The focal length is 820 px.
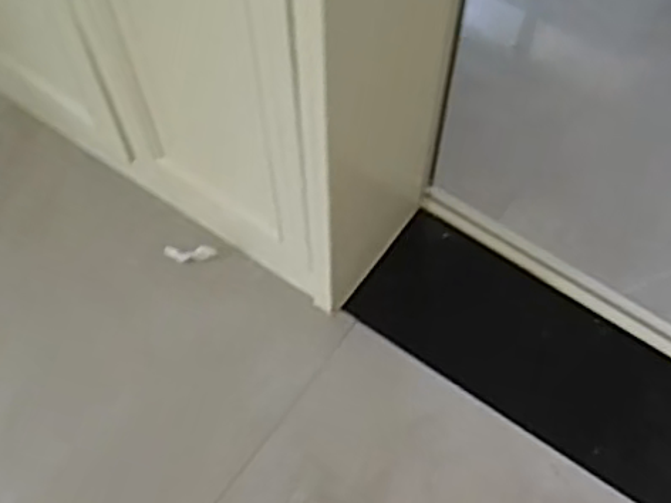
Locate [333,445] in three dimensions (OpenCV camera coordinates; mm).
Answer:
(-3, 302, 1271)

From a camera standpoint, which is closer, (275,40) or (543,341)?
(275,40)

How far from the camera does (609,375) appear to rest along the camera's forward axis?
1325 mm

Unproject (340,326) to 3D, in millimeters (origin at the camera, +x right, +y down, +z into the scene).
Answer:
(8, 124, 1354)

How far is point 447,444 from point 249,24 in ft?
2.446

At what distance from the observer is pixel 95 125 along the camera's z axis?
1394mm

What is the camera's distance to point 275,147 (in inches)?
40.40

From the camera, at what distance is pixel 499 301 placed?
1.371 meters

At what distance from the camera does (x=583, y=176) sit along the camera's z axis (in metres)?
1.425

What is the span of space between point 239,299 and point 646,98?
0.896m

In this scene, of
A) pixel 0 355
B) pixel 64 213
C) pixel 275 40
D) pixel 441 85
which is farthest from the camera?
pixel 64 213

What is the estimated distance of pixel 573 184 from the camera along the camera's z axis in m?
1.432

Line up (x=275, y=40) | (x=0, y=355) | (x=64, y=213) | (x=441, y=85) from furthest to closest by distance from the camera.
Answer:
(x=64, y=213)
(x=0, y=355)
(x=441, y=85)
(x=275, y=40)

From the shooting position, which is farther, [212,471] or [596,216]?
[596,216]

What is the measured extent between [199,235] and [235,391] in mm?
297

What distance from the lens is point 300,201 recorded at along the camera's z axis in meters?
1.108

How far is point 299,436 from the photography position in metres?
1.270

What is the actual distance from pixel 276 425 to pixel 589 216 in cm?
64.0

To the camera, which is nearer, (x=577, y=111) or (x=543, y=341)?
(x=543, y=341)

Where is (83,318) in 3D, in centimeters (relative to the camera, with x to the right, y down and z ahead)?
(-42.0, 11.2, 136.4)

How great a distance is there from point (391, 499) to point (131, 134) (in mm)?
703

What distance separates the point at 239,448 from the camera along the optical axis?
126.7cm

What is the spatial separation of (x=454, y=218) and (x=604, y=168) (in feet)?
0.899
